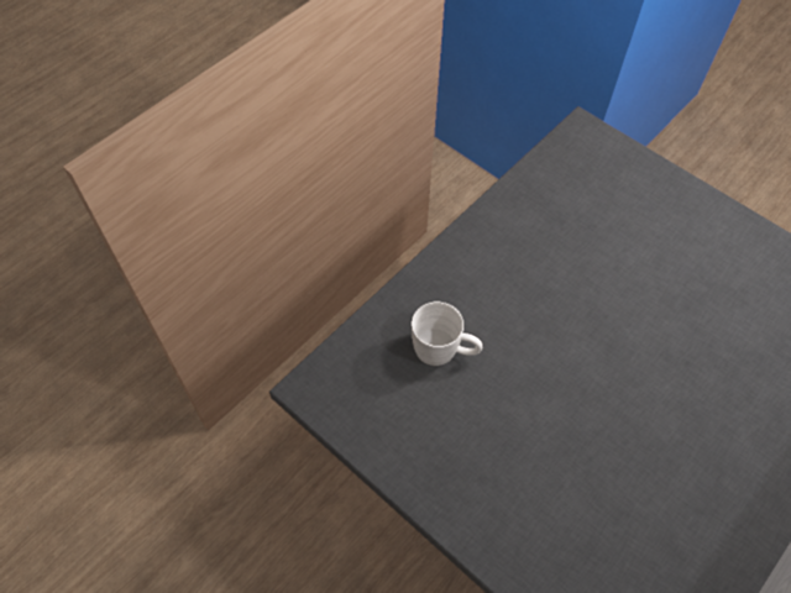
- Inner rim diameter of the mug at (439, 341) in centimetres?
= 7.5
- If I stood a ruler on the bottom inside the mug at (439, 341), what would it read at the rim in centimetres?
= 7.3
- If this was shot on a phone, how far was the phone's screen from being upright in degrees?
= 59
